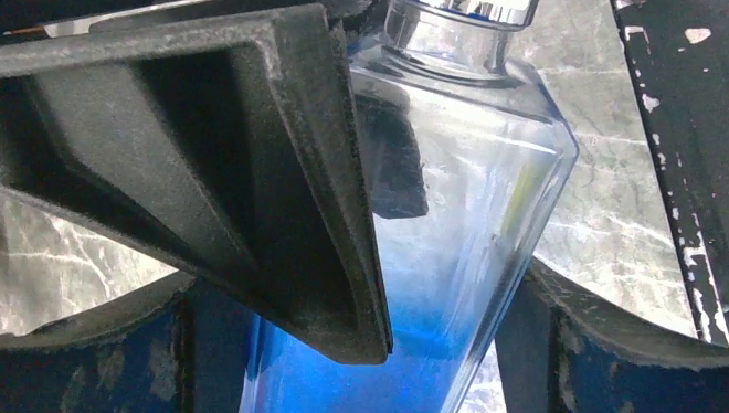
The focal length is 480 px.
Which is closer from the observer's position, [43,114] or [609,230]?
[43,114]

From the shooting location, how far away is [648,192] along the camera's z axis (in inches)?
9.30

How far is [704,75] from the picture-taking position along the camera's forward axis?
22.9 cm

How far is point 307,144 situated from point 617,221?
0.221 m

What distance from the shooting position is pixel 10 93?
0.081m

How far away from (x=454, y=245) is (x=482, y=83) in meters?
0.034

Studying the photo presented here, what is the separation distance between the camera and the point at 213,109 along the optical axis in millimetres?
78

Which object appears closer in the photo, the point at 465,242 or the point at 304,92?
the point at 304,92

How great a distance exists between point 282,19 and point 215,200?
38 millimetres

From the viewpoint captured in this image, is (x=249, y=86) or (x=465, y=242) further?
(x=465, y=242)

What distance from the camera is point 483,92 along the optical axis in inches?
3.45

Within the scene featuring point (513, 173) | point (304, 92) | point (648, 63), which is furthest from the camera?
point (648, 63)

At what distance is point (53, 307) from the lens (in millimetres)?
397

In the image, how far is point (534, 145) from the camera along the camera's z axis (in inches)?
3.39

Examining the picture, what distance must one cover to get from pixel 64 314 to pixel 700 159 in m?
0.450

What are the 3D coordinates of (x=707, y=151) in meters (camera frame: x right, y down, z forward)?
(0.173, -0.027, 0.226)

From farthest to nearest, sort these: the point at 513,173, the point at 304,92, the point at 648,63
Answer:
the point at 648,63 → the point at 513,173 → the point at 304,92

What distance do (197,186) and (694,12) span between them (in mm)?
268

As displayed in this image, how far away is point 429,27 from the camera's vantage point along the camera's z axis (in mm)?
85

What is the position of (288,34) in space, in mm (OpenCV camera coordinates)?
(-10, -23, 64)

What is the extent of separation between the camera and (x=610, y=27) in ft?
0.818

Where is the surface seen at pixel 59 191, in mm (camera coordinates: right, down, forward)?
(-56, -3, 90)

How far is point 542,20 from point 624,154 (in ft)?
0.295
